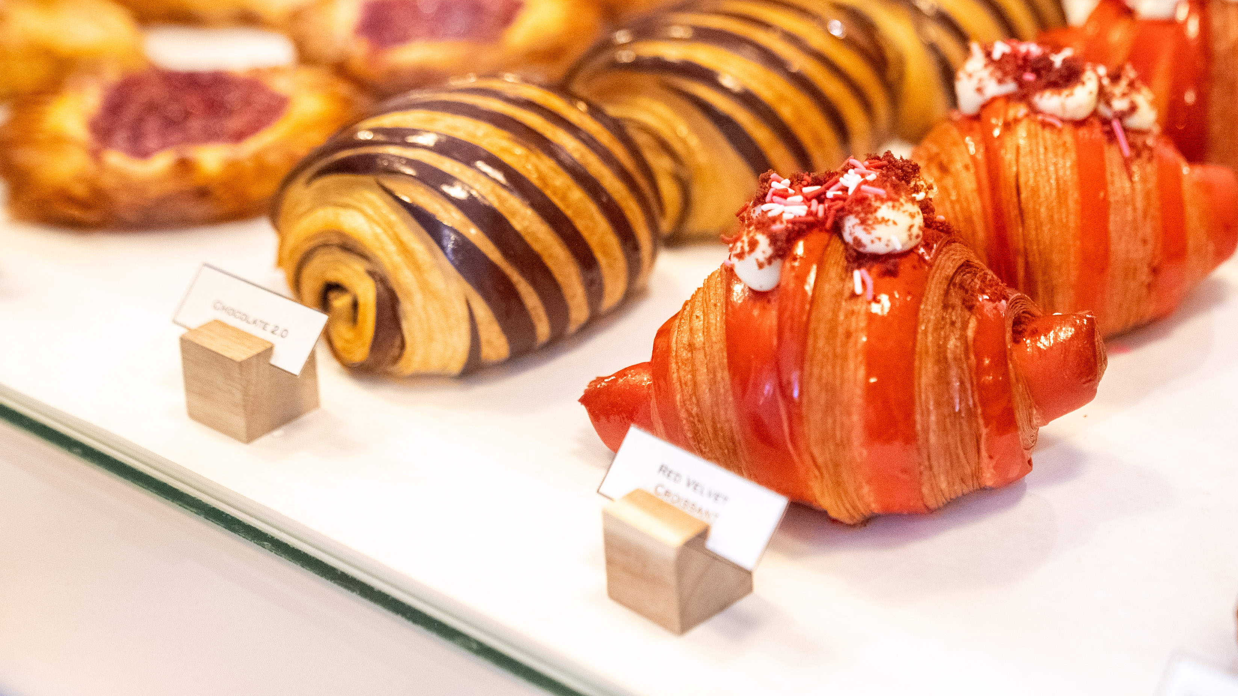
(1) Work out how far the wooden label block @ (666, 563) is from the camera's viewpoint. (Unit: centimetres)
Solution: 65.8 centimetres
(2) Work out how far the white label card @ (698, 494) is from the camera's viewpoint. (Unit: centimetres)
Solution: 66.8 centimetres
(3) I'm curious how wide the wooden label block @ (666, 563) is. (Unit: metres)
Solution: 0.040 metres
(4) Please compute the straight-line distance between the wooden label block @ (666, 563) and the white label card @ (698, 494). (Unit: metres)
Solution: 0.021 metres
